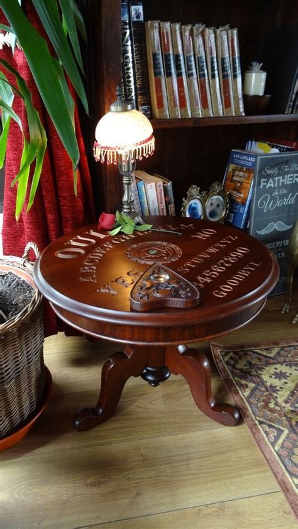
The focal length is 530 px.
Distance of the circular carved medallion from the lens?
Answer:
1.34 meters
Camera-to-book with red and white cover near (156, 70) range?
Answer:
1.55 meters
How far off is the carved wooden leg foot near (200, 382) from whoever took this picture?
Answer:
1.44 meters
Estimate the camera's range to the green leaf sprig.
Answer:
1.46 meters
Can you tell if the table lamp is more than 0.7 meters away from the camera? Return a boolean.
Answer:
true
